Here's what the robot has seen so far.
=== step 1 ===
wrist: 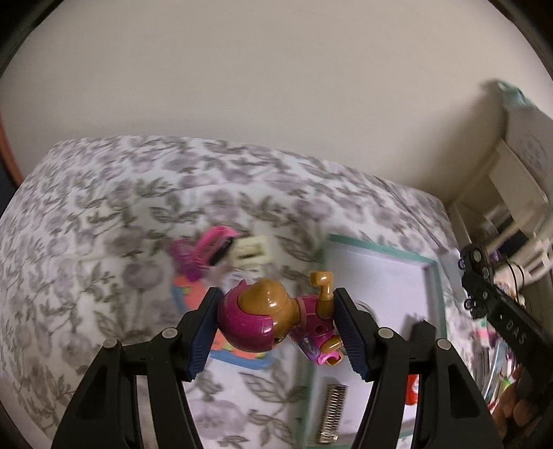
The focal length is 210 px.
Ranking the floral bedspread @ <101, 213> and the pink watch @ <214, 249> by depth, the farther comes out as the floral bedspread.
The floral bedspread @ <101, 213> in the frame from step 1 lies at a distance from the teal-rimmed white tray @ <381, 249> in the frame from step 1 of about 47.8cm.
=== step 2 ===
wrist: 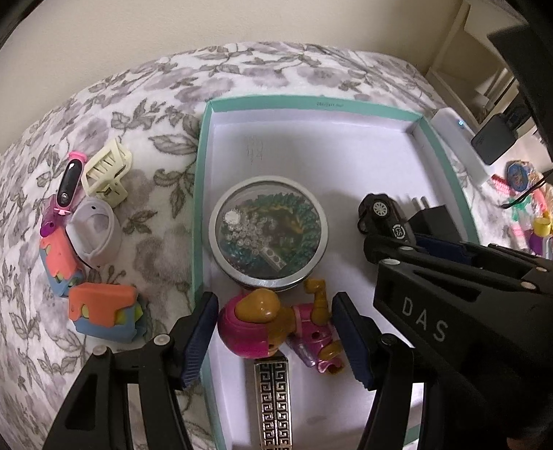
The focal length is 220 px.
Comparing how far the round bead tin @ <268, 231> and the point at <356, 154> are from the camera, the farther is the point at <356, 154>.
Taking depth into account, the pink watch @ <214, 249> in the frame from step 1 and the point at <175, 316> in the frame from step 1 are 10.0cm apart.
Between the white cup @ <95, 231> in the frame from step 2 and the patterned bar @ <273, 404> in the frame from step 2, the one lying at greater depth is the white cup.
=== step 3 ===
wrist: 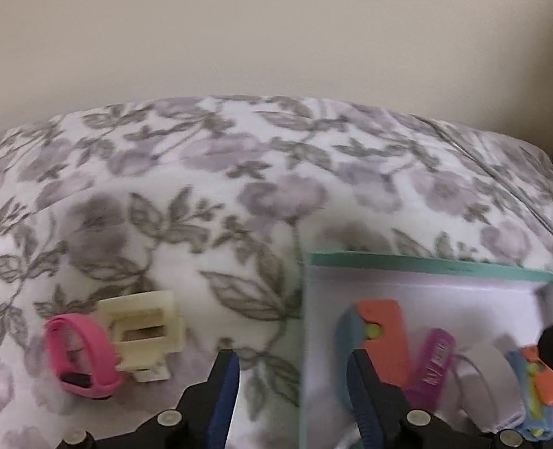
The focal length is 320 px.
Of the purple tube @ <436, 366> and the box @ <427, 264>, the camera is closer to the purple tube.
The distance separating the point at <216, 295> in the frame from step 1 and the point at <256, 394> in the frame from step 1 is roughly 17.9cm.
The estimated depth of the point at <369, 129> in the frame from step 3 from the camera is 32.4cm.
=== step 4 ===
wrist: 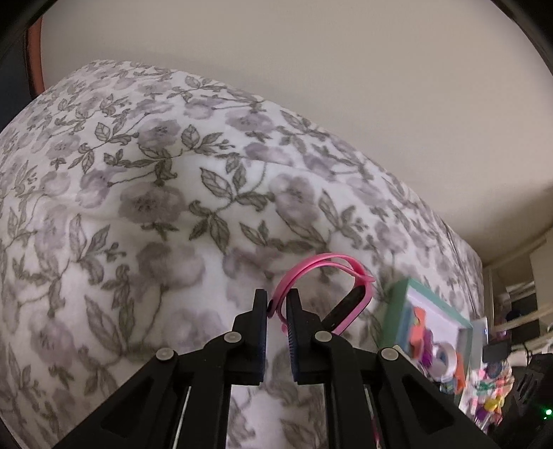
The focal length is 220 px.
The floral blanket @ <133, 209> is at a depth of 19.4cm.
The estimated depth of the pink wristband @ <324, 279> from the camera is 22.6cm.
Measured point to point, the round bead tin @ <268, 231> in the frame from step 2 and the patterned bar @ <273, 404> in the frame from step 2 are 10.5cm apart.
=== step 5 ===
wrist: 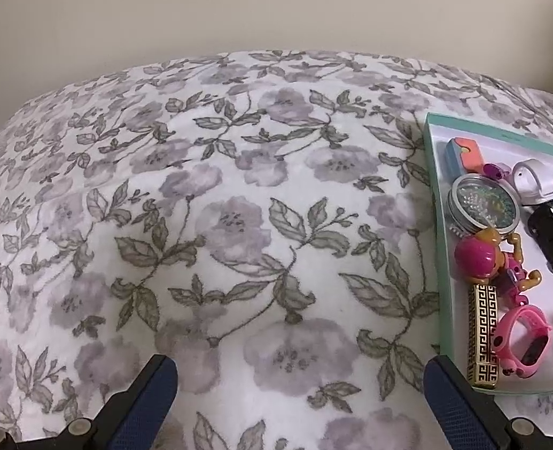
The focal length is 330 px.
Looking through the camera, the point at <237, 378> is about 21.3cm away.
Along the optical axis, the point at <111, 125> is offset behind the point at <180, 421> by 24.7cm.
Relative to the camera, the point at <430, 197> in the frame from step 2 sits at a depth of 18.4cm.
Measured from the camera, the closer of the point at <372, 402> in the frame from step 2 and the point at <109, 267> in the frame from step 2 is the point at <372, 402> in the frame from step 2.
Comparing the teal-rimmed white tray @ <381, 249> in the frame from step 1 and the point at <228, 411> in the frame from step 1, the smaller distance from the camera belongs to the point at <228, 411> in the frame from step 1.
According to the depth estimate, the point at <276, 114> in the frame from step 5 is 39.4cm from the camera.
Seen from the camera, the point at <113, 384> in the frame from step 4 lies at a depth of 10.9cm.
